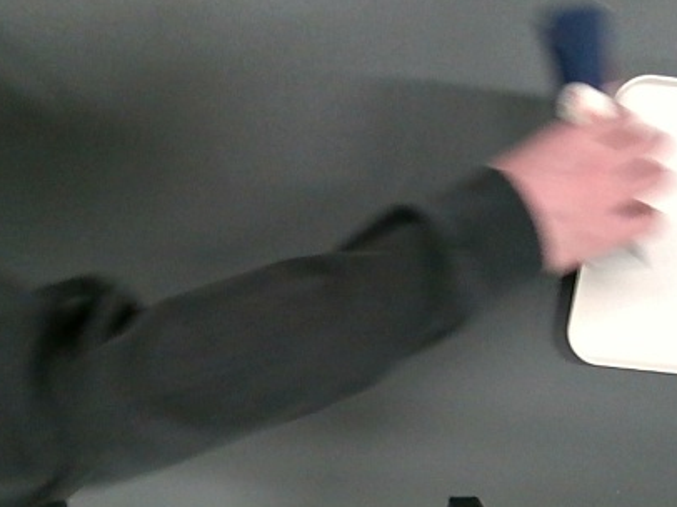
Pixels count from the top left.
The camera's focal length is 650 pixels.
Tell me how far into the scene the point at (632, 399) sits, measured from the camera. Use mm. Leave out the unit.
580
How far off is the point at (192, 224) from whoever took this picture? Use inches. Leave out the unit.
20.1
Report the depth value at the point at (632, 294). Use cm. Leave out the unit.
57.2
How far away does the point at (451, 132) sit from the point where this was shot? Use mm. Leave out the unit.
498
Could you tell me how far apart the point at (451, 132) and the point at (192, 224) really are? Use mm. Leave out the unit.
212
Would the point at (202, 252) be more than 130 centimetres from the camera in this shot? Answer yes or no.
No.
